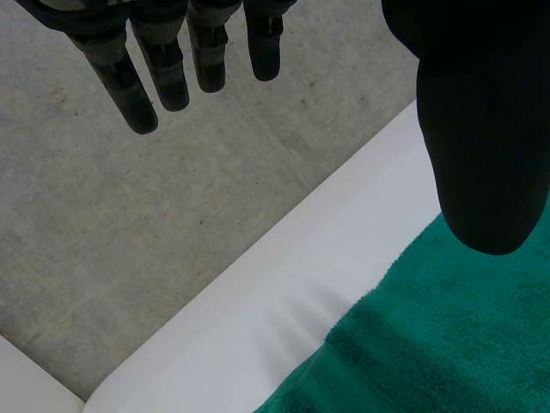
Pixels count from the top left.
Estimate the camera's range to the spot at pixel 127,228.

0.596 m.

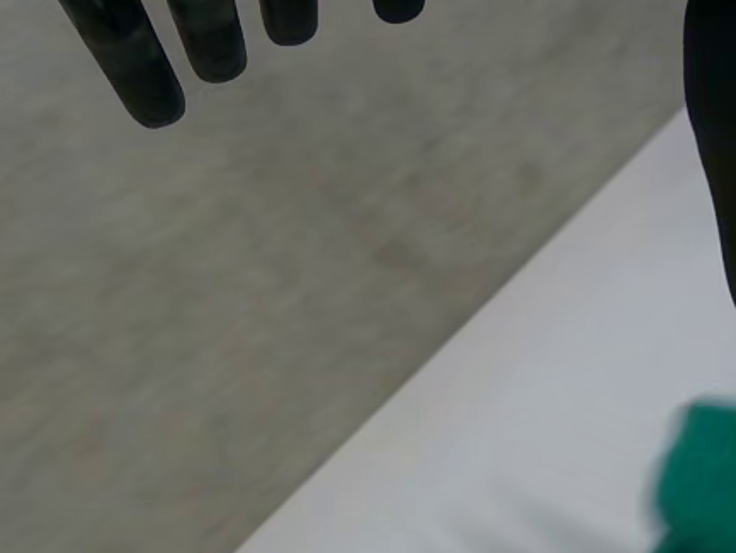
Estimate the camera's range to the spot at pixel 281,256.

0.659 m.

